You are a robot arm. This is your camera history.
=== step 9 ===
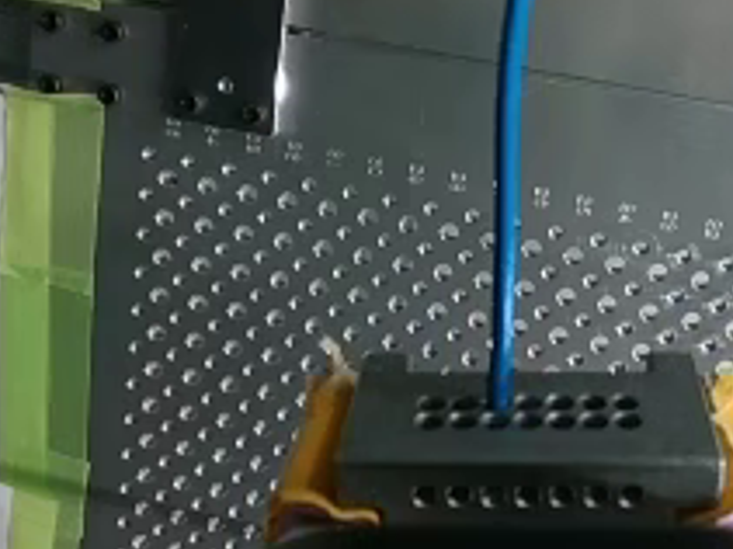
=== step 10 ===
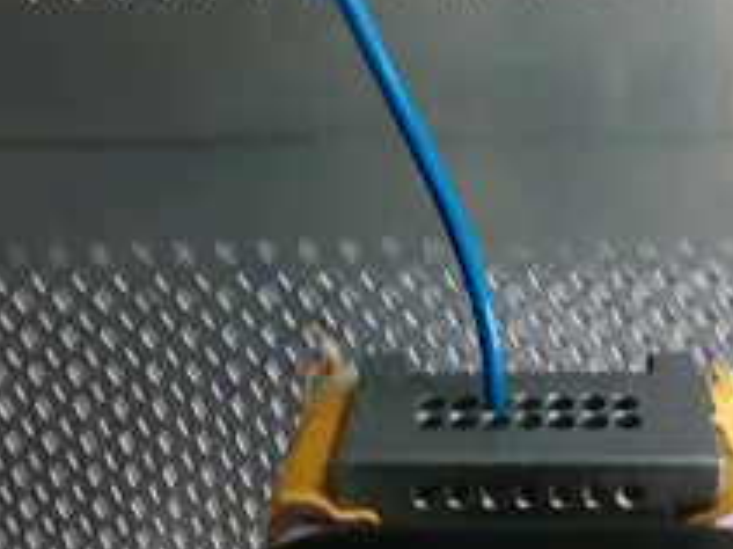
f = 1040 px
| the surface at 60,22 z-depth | 484 mm |
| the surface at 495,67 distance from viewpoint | 456 mm |
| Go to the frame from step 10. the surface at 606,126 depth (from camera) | 457 mm |
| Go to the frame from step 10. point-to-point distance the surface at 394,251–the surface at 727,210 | 156 mm |
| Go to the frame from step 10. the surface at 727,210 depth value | 460 mm |
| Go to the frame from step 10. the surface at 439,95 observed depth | 465 mm |
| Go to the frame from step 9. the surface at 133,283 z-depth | 545 mm |
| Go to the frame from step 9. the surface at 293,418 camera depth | 541 mm |
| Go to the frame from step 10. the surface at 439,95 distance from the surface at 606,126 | 76 mm |
